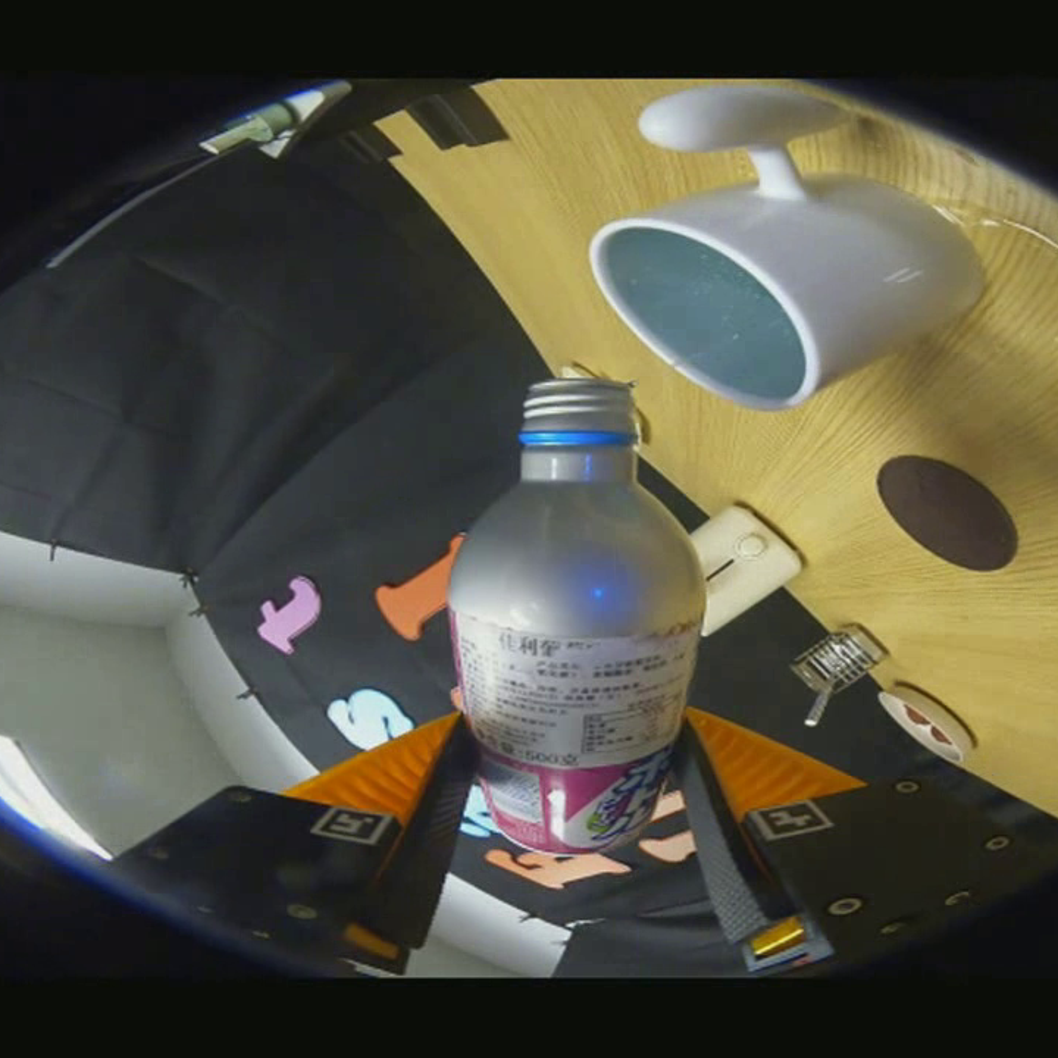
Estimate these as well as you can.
If this photo were flipped upside down, would the white cup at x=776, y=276 appear below the bottle at x=575, y=585?
yes
Scanning the image from left to right, is the white cup passed before the bottle at x=575, y=585?
no
To carry something from the white cup over to the bottle at x=575, y=585, which direction in the camera image does the arm travel, left or right?
left
